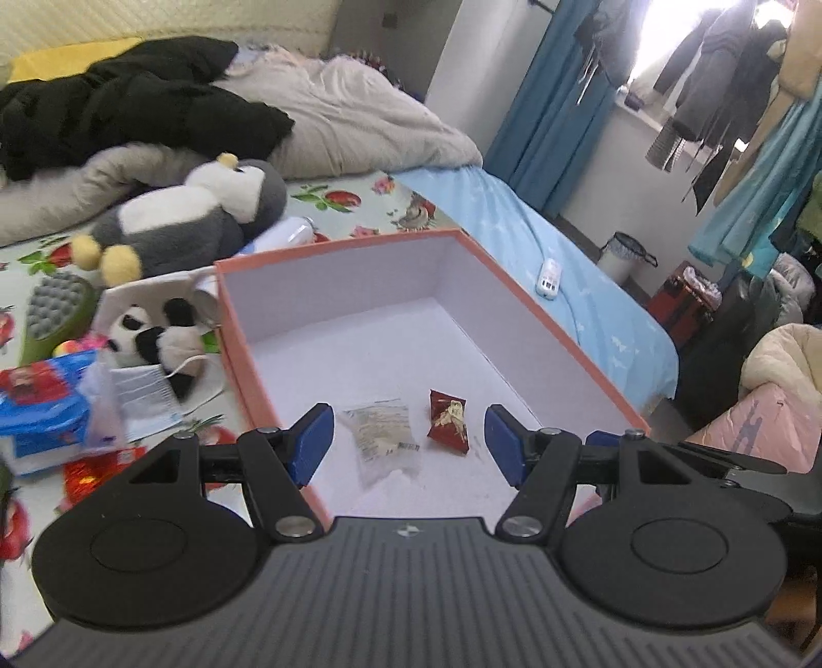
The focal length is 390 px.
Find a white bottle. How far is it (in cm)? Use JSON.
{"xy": [288, 232], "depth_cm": 48.4}
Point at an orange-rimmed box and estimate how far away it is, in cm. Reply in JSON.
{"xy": [514, 293], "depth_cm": 43.7}
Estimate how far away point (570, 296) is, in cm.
67.8
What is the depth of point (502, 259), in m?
0.696
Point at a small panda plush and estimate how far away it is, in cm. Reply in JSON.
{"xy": [154, 334], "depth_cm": 32.2}
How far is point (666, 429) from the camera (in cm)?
132.6
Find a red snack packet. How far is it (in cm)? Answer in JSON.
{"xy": [448, 423], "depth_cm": 37.9}
